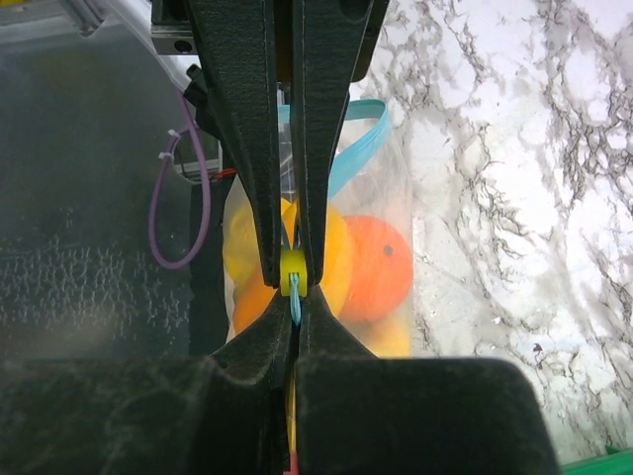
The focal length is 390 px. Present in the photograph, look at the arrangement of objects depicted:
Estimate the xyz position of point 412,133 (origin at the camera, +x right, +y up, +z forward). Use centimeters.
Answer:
(11.7, 13.4, 48.4)

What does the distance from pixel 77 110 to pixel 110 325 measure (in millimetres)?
323

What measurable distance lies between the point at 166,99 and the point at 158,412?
22.90 inches

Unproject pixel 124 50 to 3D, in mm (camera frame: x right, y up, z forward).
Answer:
(-295, 286, 578)

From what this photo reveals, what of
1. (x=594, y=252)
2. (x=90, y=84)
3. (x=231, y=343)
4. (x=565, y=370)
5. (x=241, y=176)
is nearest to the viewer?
(x=231, y=343)

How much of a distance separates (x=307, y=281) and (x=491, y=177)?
39.6 centimetres

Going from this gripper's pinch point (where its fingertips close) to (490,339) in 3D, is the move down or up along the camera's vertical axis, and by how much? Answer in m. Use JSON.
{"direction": "down", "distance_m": 0.083}

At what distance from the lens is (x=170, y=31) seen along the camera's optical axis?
0.132 metres

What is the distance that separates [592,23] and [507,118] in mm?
189

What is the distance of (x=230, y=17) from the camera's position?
0.086 meters

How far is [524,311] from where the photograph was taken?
0.402m

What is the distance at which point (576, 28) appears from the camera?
0.507 metres

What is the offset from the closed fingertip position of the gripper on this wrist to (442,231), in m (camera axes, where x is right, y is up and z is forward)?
(0.145, 0.030, 0.290)

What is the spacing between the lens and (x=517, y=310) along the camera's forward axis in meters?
0.403

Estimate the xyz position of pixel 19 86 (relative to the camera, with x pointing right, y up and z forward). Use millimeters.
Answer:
(-457, 234, 583)

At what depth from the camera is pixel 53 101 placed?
56.5 centimetres

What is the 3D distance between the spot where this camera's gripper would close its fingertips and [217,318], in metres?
0.312

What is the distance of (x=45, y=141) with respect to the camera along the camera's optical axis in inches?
21.37

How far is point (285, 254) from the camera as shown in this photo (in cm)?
11.7

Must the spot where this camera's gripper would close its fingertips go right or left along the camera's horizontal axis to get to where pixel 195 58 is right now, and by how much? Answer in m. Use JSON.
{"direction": "left", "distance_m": 0.110}

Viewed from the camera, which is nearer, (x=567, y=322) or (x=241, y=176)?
(x=241, y=176)

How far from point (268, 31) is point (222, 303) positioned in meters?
0.383

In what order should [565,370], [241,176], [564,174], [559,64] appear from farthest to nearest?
[559,64] → [564,174] → [565,370] → [241,176]

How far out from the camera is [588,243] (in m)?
0.416

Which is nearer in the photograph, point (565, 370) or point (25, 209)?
point (565, 370)

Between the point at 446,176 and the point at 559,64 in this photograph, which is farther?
the point at 559,64

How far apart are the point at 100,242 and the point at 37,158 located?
0.177 meters
